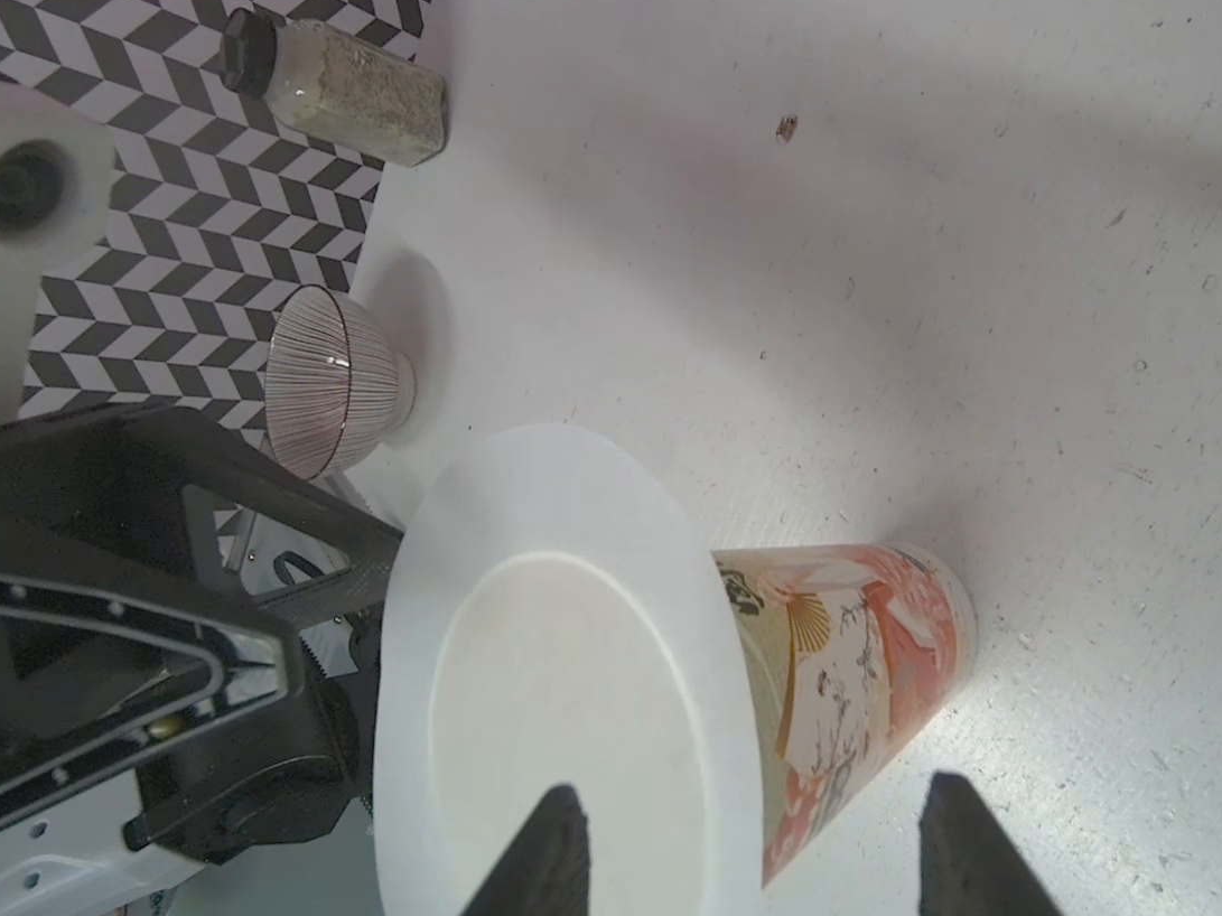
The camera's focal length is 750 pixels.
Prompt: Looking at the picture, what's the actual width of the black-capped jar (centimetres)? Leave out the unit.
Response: 5.9

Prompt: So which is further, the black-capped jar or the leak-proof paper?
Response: black-capped jar

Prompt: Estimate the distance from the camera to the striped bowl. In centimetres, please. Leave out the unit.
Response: 47.9

